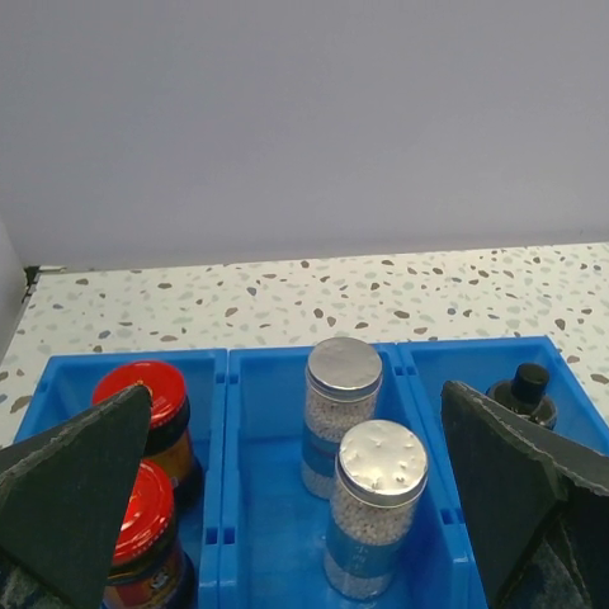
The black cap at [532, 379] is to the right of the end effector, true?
Yes.

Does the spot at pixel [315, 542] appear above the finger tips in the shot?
No.

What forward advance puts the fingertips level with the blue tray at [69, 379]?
About 157 mm.

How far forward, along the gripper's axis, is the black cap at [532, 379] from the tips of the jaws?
About 131 mm.

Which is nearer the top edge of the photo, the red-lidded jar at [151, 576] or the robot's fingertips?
The robot's fingertips.

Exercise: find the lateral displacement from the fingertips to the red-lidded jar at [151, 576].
Left: 98 mm.

